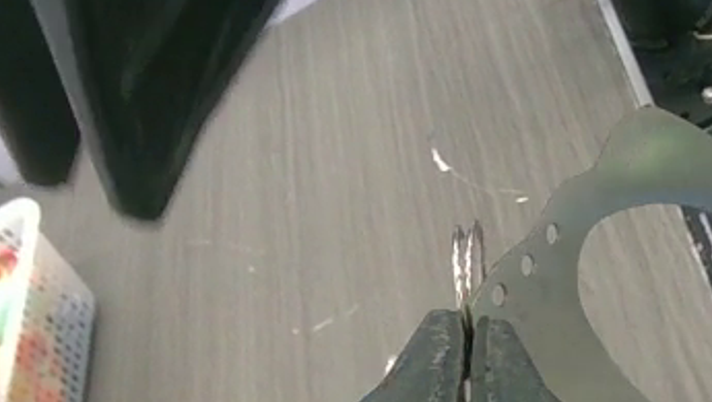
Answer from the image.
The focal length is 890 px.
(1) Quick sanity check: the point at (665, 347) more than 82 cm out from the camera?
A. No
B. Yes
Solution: A
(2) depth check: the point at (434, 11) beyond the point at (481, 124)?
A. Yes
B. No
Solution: A
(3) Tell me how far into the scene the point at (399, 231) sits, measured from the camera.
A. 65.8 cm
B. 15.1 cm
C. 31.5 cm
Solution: A
